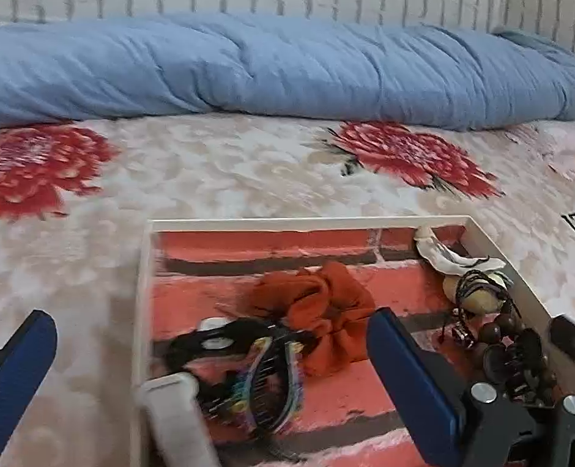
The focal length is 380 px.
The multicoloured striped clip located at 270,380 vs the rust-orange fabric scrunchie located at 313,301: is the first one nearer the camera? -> yep
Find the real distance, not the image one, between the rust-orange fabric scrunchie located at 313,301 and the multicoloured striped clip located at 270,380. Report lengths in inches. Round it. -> ~2in
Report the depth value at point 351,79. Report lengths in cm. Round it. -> Depth: 62cm.
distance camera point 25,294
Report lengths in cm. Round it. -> 24cm or so.
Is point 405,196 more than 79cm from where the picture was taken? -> nope
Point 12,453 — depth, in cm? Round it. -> Point 12,453 sits about 14cm away.
